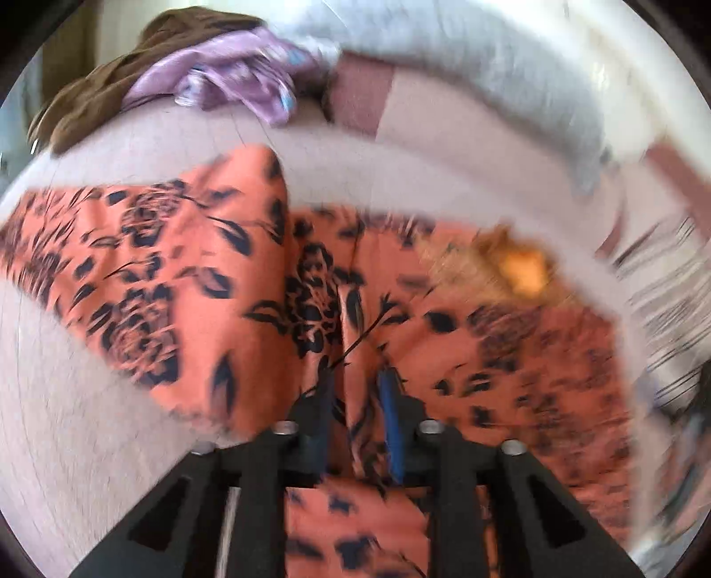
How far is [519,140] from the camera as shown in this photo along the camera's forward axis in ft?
1.128

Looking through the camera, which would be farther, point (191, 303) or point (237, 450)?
point (191, 303)

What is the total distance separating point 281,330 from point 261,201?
0.259 feet

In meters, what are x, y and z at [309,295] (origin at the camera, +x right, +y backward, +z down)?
(-0.029, -0.173, -0.006)

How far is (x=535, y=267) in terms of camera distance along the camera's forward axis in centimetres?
27.0

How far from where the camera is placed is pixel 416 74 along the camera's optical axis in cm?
30.1

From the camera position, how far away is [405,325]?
7.32 inches

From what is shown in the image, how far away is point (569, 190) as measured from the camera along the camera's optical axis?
1.257 ft

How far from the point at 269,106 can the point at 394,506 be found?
1.443 ft

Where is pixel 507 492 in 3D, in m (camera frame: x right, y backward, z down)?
(0.040, -0.051, 0.049)

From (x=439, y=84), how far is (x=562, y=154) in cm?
25.8

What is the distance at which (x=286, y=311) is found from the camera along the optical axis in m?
0.157

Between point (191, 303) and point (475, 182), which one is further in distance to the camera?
point (475, 182)

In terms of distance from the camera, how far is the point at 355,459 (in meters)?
0.132

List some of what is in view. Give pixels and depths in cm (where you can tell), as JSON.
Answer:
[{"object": "striped pillow", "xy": [667, 284]}, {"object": "brown cloth", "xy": [102, 102]}, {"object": "purple cloth", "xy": [235, 84], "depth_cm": 25.4}, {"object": "pale bed sheet", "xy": [66, 422]}]

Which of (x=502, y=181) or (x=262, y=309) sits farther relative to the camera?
(x=502, y=181)

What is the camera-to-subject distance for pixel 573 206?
40.8 centimetres

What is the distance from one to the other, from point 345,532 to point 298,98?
0.562 meters
